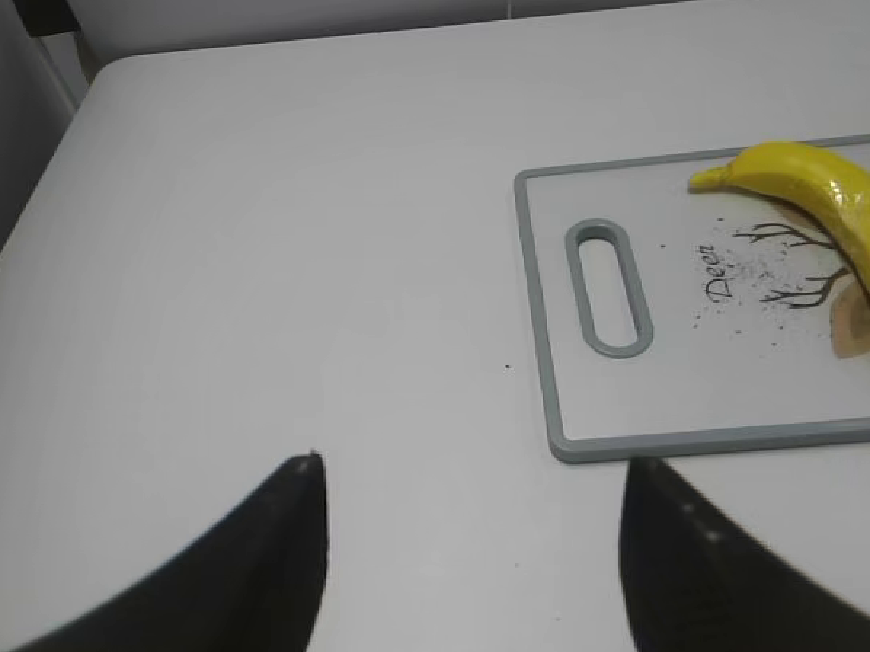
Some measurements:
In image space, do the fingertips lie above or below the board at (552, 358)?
below
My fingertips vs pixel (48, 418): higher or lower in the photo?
lower
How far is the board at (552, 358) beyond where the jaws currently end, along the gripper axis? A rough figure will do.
273 mm
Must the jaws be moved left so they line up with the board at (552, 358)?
no
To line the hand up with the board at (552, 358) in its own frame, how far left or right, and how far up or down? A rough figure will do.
right 48 mm, then down 90 mm
